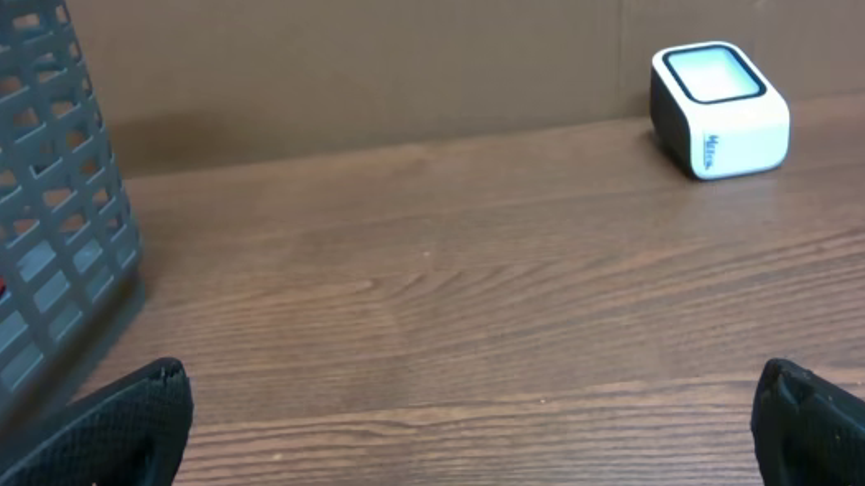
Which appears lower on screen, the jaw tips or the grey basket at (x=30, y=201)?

In the 2D image, the jaw tips appear lower than the grey basket at (x=30, y=201).

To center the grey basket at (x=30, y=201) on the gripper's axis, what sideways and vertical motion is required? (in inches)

Move 9.5 inches to the left and 2.3 inches down.

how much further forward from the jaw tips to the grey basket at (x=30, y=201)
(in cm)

Around 19.4 centimetres forward.

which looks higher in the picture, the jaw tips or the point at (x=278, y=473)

In the picture, the jaw tips appear higher than the point at (x=278, y=473).

